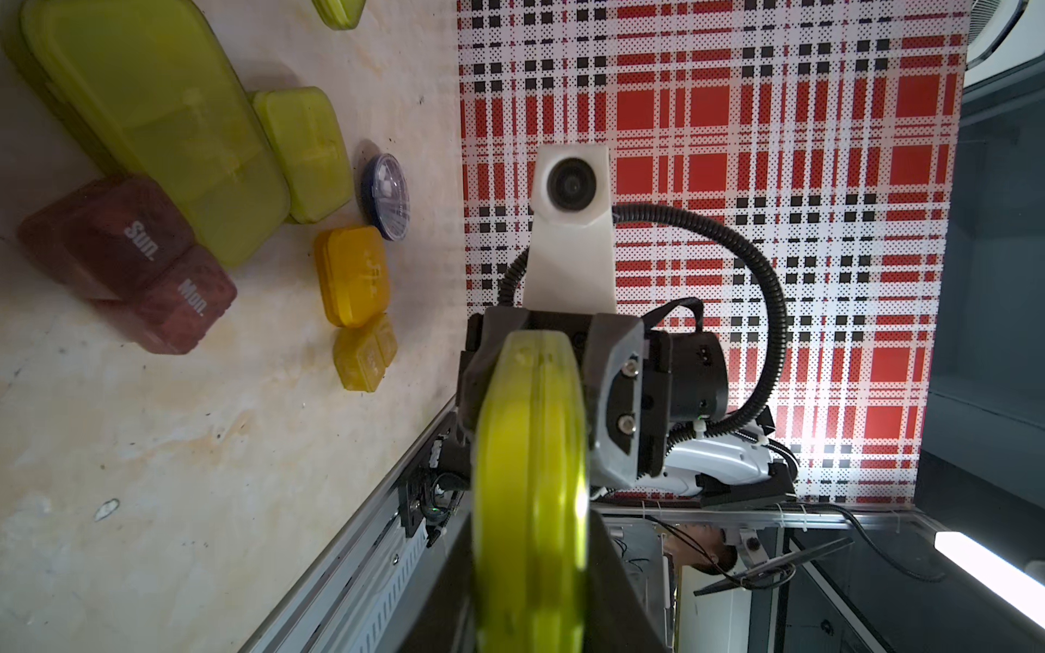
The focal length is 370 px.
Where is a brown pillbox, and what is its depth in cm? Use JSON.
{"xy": [130, 259], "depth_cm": 13.0}
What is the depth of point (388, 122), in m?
0.380
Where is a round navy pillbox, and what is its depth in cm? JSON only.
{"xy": [387, 194], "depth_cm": 34.2}
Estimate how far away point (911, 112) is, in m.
0.673
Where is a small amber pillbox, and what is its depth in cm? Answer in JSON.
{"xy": [364, 353], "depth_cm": 29.0}
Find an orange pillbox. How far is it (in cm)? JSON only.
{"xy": [352, 276], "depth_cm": 27.7}
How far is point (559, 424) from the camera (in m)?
0.069
